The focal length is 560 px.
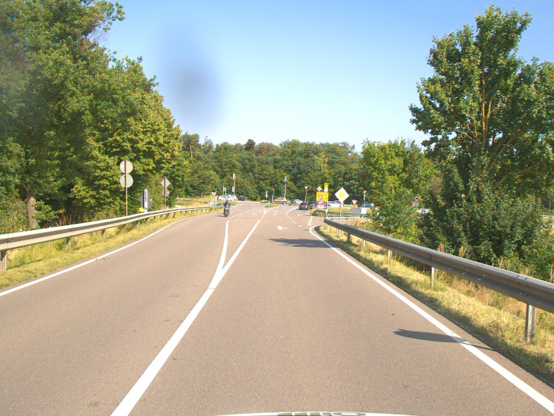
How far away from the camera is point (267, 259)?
15578mm

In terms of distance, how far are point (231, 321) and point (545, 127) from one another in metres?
11.8

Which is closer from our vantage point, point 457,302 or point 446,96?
point 457,302

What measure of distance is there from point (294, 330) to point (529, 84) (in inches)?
502

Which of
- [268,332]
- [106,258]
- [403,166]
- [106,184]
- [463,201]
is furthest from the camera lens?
[403,166]

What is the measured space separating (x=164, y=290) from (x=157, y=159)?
31323mm

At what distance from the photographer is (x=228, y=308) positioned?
8.32 metres

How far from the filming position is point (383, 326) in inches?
282

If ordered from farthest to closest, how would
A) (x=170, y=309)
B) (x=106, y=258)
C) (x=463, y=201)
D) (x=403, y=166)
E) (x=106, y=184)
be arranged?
(x=403, y=166)
(x=106, y=184)
(x=463, y=201)
(x=106, y=258)
(x=170, y=309)

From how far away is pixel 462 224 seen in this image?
14.9m

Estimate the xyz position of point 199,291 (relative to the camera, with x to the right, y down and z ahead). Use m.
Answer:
(-1.35, 1.38, 9.73)

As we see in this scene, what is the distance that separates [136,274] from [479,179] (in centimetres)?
1026

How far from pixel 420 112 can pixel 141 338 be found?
13.9 meters

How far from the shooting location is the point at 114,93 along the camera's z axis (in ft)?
64.7

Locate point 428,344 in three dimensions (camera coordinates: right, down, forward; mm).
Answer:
(1715, 1466, 6289)

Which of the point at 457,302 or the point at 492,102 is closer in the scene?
the point at 457,302

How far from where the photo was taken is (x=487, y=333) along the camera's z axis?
6.84 m

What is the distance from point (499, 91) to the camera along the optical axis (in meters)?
16.7

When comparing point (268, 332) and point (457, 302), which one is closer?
point (268, 332)

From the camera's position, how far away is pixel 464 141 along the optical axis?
1755 cm

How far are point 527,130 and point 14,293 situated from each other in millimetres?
13478

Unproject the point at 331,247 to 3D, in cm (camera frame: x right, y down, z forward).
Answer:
(196, 135, 2002)

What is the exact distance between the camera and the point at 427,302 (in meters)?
8.83
